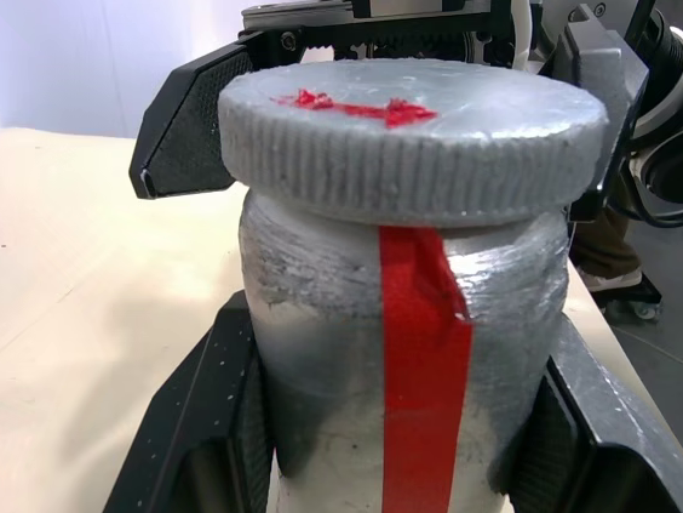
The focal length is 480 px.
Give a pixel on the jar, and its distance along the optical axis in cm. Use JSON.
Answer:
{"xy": [394, 372], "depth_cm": 5.7}

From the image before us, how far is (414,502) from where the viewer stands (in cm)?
6.6

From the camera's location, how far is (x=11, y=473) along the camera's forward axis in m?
0.22

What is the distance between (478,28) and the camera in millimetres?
118

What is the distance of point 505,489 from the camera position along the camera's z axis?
73 mm

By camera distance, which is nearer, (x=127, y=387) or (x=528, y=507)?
(x=528, y=507)

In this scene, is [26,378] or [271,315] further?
[26,378]

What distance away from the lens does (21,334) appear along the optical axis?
306mm

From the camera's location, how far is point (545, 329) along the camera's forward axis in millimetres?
60

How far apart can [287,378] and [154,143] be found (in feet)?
0.18

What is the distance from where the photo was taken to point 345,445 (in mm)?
63

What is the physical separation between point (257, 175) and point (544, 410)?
0.162 feet

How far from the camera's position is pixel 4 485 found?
21.2 centimetres

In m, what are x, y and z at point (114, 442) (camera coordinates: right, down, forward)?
(-0.113, 0.092, 0.234)

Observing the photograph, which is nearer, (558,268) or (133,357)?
(558,268)

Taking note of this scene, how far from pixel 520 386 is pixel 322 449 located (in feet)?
0.09

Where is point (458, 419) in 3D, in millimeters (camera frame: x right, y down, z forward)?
(15, 21, 60)

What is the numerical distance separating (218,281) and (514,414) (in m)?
0.33
